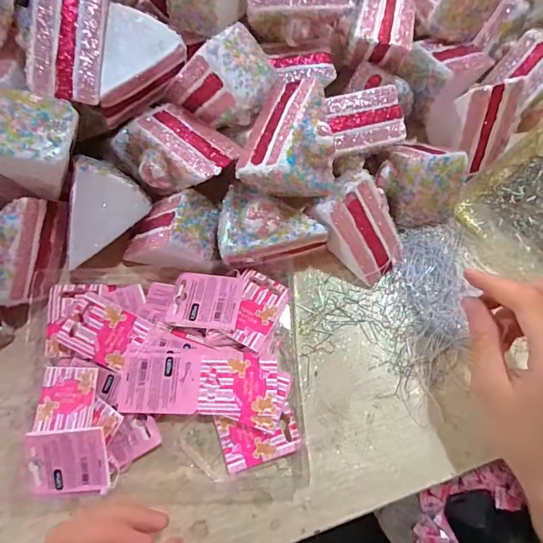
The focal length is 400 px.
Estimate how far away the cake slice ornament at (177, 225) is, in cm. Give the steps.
Edges: (123, 256), (219, 256)
Actual size ≈ 7.9 cm
Size in the image = 219 − 123 = 96 px
Distance from the camera = focal length × actual size ÷ size in the image = 400 × 7.9 ÷ 96 = 32.9 cm
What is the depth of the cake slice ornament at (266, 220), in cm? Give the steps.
Edges: (216, 232), (327, 232)
Actual size ≈ 9.0 cm
Size in the image = 327 − 216 = 111 px
Distance from the camera = focal length × actual size ÷ size in the image = 400 × 9.0 ÷ 111 = 32.4 cm
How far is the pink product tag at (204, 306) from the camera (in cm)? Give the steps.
Edges: (172, 297), (239, 305)
Actual size ≈ 5.5 cm
Size in the image = √((239 − 172)² + (305 − 297)²) = 67 px
Distance from the camera = focal length × actual size ÷ size in the image = 400 × 5.5 ÷ 67 = 32.8 cm
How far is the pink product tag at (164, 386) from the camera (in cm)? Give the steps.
Edges: (119, 384), (200, 384)
Actual size ≈ 6.2 cm
Size in the image = 200 − 119 = 81 px
Distance from the camera = focal length × actual size ÷ size in the image = 400 × 6.2 ÷ 81 = 30.6 cm
